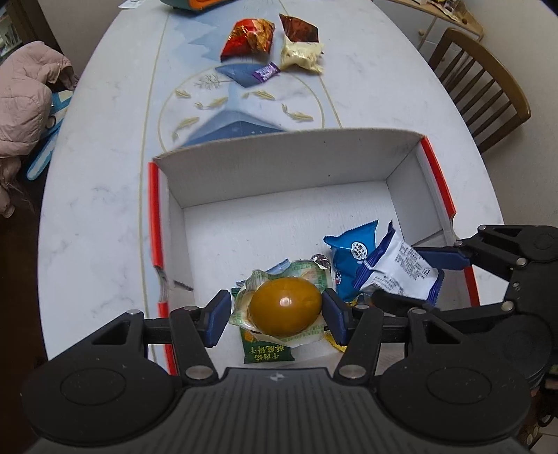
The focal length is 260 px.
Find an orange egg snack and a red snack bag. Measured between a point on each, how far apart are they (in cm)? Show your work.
Orange egg snack: pixel (283, 306), depth: about 13.2 cm
Red snack bag: pixel (250, 35), depth: about 34.4 cm
Offset in the image plane: about 37.1 cm
Depth offset = 34.4 - 13.2 = 21.2 cm
Total distance = sqrt(offset in the image plane^2 + depth offset^2) = sqrt(37.1^2 + 21.2^2) = 42.7 cm
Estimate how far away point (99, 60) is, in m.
0.384
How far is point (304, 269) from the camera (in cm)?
15.6
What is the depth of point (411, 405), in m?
0.043
